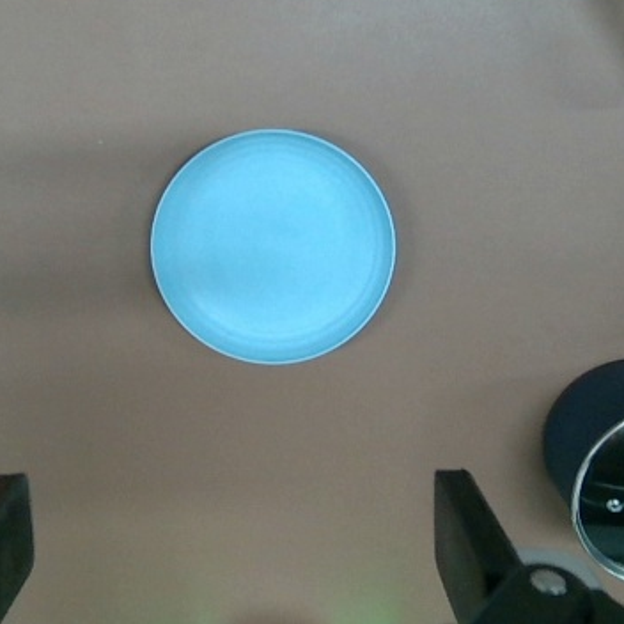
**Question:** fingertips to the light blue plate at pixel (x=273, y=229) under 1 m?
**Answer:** Yes.

